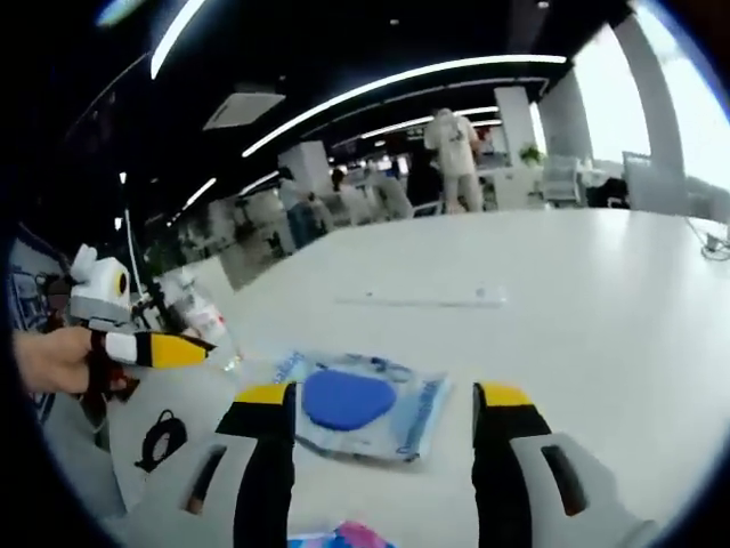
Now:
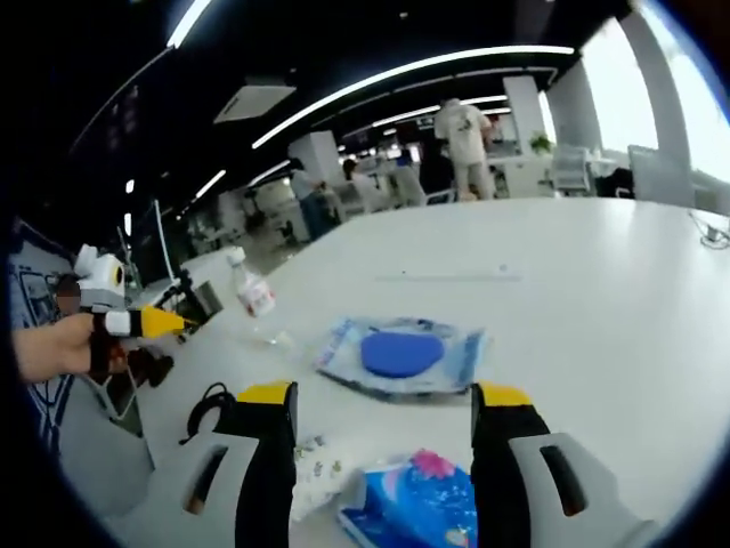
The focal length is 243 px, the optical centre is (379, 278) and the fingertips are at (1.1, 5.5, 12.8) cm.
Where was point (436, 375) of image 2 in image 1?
[379, 432]
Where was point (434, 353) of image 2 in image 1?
[382, 401]
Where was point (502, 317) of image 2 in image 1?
[475, 350]
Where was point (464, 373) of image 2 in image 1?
[414, 432]
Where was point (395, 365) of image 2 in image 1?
[335, 414]
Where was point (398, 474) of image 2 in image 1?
[318, 543]
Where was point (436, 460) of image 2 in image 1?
[364, 533]
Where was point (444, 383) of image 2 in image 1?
[385, 444]
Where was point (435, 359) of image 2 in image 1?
[382, 409]
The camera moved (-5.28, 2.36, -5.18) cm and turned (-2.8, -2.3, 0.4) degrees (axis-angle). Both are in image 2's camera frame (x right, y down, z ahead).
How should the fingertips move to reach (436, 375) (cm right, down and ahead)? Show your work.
Match in image 1: (379, 432)
Lens distortion: too large to triangulate
Depth by eye: about 24.9 cm
Right of the camera: about 6.3 cm
Down from the camera: about 10.7 cm
Offset = (right, down, depth) - fingertips = (6.3, 10.7, 24.9) - (1.1, 5.5, 12.8) = (5.2, 5.2, 12.1) cm
Between the fingers? no
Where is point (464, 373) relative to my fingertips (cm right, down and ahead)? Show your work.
Match in image 1: (414, 432)
Lens distortion: too large to triangulate
Depth by eye: about 22.6 cm
Right of the camera: about 8.8 cm
Down from the camera: about 9.8 cm
Offset = (right, down, depth) - fingertips = (8.8, 9.8, 22.6) - (1.1, 5.5, 12.8) = (7.7, 4.3, 9.8) cm
Between the fingers? no
